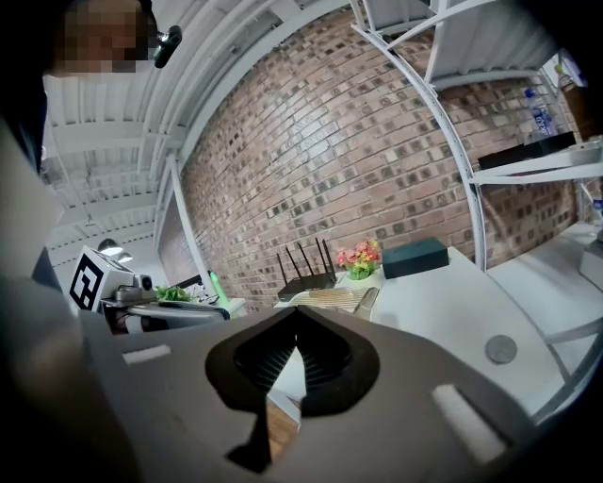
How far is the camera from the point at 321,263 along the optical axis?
2.542 ft

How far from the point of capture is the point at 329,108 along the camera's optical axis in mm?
542

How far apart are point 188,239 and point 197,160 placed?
84.6 cm

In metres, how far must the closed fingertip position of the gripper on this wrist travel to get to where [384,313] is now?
0.358

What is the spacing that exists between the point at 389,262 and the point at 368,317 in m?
0.335

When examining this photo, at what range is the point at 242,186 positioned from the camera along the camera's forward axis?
94.1 cm

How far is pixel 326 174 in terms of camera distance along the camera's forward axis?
2.113 ft

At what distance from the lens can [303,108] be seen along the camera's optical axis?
0.595 m

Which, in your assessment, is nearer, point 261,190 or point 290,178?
point 290,178

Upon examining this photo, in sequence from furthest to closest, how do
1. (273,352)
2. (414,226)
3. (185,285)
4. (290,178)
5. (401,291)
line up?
(185,285) → (290,178) → (414,226) → (401,291) → (273,352)

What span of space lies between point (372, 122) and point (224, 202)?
114.0 cm

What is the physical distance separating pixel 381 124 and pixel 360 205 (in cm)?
36.7

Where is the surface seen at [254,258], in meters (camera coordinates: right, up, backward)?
(-0.342, -0.156, -1.051)

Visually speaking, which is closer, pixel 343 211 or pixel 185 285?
pixel 343 211

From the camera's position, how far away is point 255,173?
854 mm

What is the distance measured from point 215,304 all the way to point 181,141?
197.8cm

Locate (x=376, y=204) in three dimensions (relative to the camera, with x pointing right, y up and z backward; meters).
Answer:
(0.332, 0.145, -0.568)

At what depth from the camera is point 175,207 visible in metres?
1.822

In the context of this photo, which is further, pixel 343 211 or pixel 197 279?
pixel 197 279

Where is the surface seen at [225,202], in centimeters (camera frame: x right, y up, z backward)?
(-61.2, 29.1, -108.2)

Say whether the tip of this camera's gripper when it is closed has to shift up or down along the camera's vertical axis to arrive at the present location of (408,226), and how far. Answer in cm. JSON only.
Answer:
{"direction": "up", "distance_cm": 9.8}

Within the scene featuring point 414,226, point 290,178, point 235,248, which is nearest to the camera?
point 414,226

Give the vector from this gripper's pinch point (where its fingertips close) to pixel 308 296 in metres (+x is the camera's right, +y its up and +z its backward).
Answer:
(0.030, -0.100, -0.246)

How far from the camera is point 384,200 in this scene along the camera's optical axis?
0.545m

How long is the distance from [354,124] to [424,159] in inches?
13.05

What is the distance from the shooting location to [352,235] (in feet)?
2.146

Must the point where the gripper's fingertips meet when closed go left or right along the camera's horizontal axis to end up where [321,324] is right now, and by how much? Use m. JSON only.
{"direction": "right", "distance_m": 0.020}
